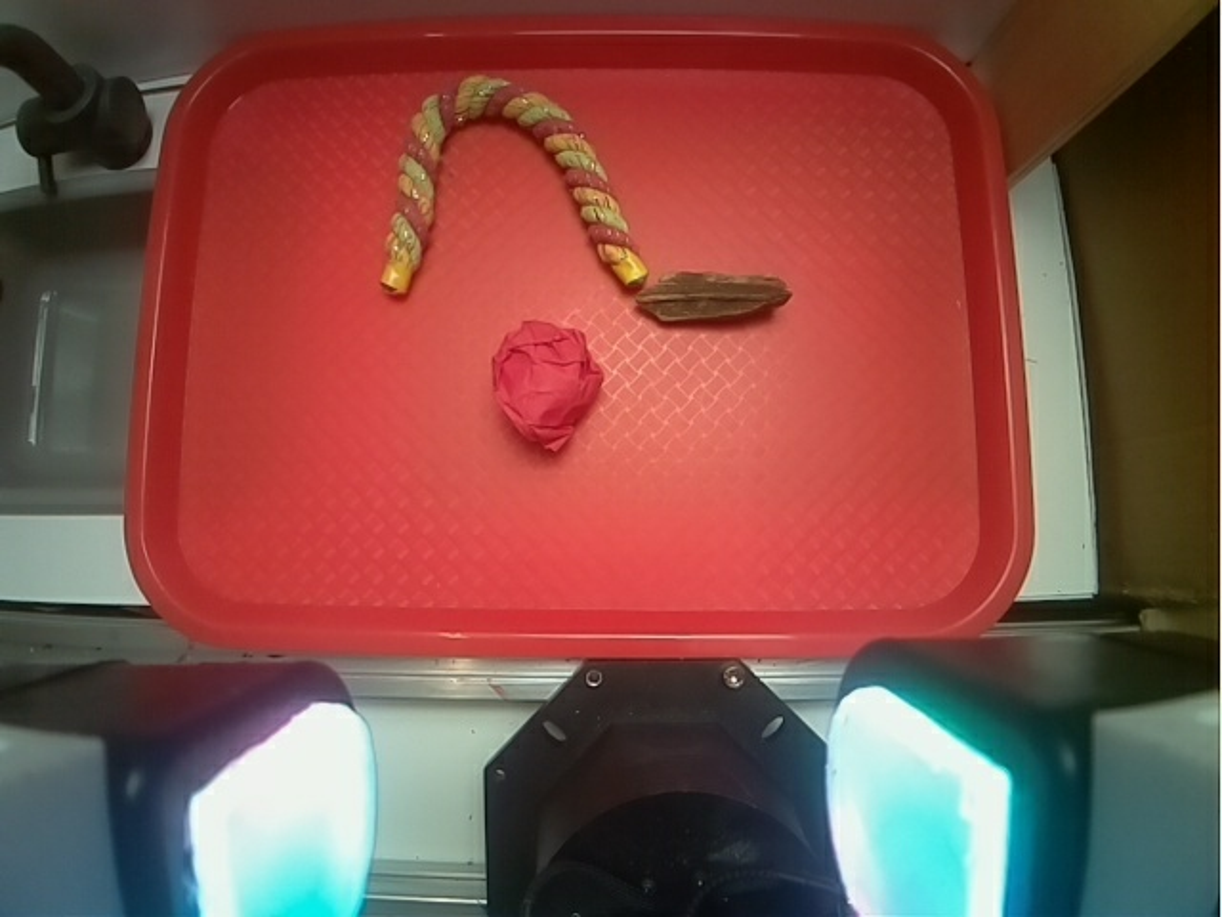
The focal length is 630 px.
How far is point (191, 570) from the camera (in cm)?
29.1
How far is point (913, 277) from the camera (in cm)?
30.1
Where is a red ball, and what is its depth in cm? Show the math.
Position in the image: (548, 383)
Edges: (512, 427), (578, 328)
Size in pixels = √((578 − 512)² + (427 − 328)²) = 119 px
Physical size ≈ 5.0 cm
Distance = focal length × physical size ÷ size in pixels = 630 × 5.0 ÷ 119 = 26.5 cm
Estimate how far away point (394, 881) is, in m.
0.278
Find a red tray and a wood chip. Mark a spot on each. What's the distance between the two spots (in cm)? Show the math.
Red tray: at (860, 533), depth ≈ 29.0 cm
Wood chip: at (715, 297), depth ≈ 28.6 cm
Gap in the image plane ≈ 12.9 cm
Depth gap = 29.0 − 28.6 = 0.4 cm
Straight-line distance = √(gap in the image plane² + depth gap²) = √(12.9² + 0.4²) = 12.9 cm
